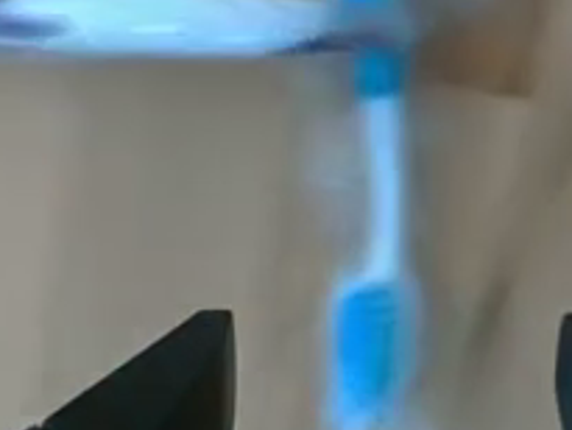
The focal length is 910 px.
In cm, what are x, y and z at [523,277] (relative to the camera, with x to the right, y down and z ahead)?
(4.6, 1.2, 17.4)

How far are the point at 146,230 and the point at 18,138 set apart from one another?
31mm

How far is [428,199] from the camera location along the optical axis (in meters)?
0.17

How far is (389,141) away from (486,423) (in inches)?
2.39

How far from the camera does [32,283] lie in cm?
18.7

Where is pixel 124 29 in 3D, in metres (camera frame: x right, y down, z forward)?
(-0.029, -0.033, 0.164)

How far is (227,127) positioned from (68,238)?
40mm

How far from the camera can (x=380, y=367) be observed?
0.18m

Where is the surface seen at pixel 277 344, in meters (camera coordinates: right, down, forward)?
(-0.001, 0.026, 0.183)

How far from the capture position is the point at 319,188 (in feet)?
0.57

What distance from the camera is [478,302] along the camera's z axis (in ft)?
0.58

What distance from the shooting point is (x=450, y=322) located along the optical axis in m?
0.18

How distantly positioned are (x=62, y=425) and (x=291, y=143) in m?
0.10

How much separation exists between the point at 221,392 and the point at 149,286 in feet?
0.29

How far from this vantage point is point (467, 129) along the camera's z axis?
0.17 m

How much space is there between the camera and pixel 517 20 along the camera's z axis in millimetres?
164

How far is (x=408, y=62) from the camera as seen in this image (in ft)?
0.55
